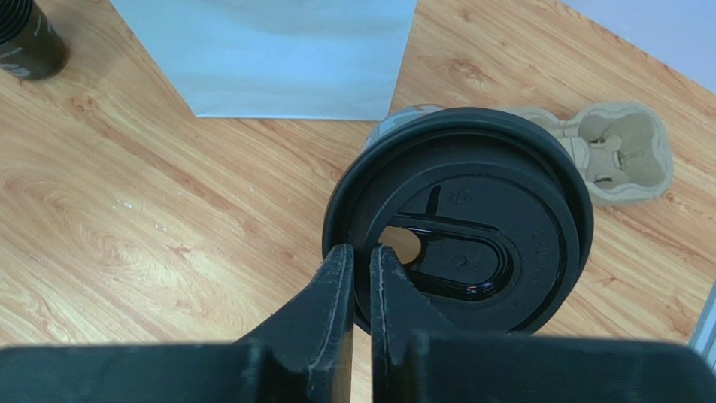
Input: Work out how far pixel <279, 60> is from the camera's viewpoint.
1) 226 millimetres
2) 406 millimetres
3) 126 millimetres
Output: 2) 406 millimetres
Input: State how much farther from the camera pixel <22, 88> is than pixel <477, 128>.
1) 374 millimetres
2) 246 millimetres
3) 569 millimetres
4) 865 millimetres
Output: 1) 374 millimetres
Input: What distance separates pixel <171, 300> from the camera?
1) 995 millimetres
2) 489 millimetres
Output: 2) 489 millimetres
Input: I need to know which of pixel <440, 180> and pixel <301, 209> is farther from the camera.
1) pixel <301, 209>
2) pixel <440, 180>
Output: 1) pixel <301, 209>
